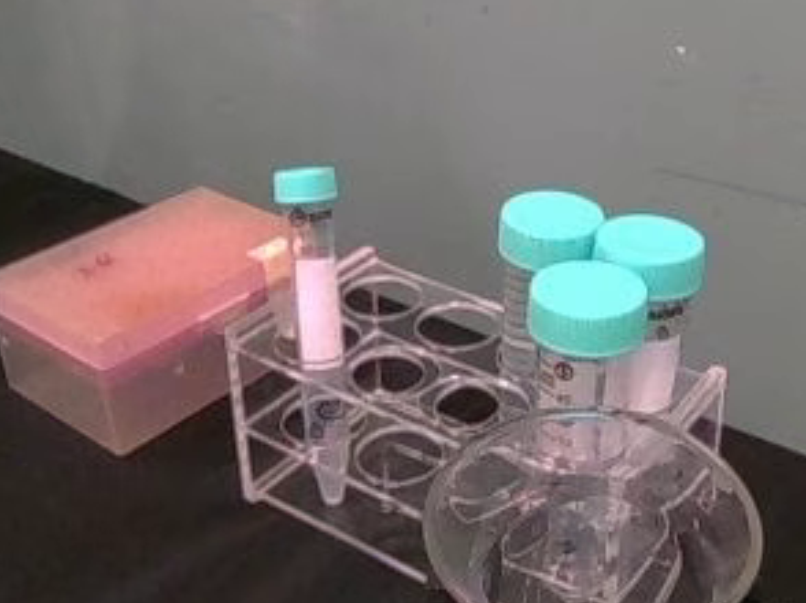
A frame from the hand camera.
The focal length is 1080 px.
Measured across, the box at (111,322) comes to 11.8 cm.
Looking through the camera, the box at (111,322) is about 42.0 cm away.
